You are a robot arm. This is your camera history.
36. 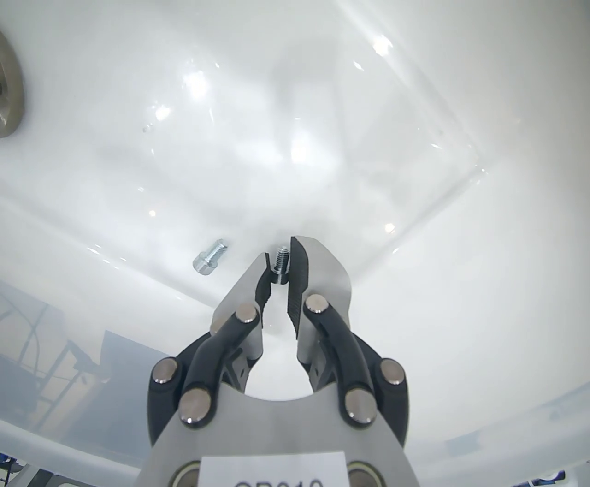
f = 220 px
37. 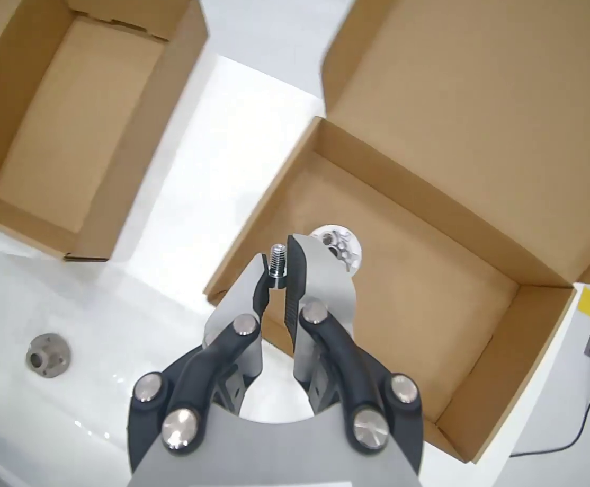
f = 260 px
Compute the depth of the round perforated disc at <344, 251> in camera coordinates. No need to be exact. 26 cm from the camera.
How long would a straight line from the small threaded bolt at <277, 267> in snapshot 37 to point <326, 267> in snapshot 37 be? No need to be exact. That's roughly 3 cm.
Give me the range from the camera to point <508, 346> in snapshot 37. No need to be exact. 28 cm, roughly.
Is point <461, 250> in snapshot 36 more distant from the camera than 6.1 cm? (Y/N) Y
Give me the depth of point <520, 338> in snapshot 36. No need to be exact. I'd say 18 cm.
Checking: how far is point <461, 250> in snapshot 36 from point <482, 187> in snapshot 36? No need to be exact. Approximately 4 cm.
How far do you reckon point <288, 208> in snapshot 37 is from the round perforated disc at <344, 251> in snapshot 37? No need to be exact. My estimate is 9 cm.
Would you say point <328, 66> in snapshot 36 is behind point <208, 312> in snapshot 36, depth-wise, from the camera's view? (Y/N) N
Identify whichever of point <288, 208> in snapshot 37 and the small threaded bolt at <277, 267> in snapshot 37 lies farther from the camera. My answer is point <288, 208> in snapshot 37.
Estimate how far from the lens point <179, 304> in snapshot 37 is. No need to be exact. That's 31 cm.
